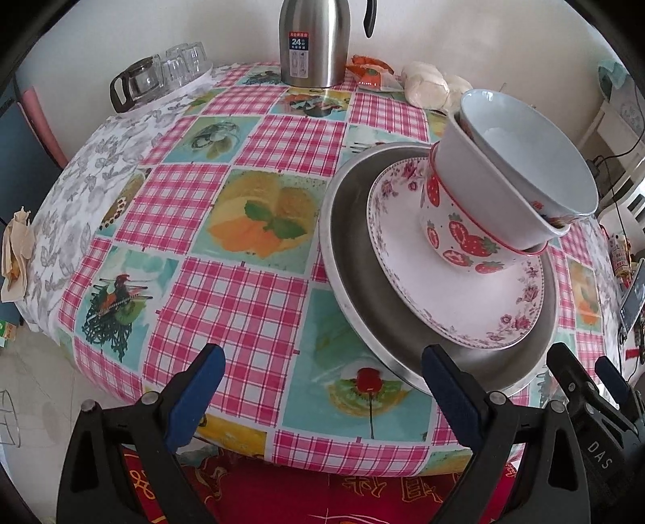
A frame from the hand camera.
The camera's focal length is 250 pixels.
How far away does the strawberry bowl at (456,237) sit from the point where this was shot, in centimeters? 14.2 centimeters
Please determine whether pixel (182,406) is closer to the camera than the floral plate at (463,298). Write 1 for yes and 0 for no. 1
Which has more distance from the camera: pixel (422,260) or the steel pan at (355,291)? Pixel (422,260)
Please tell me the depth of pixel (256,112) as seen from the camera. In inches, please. 12.2 inches
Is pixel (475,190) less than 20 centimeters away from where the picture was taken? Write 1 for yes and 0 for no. 1
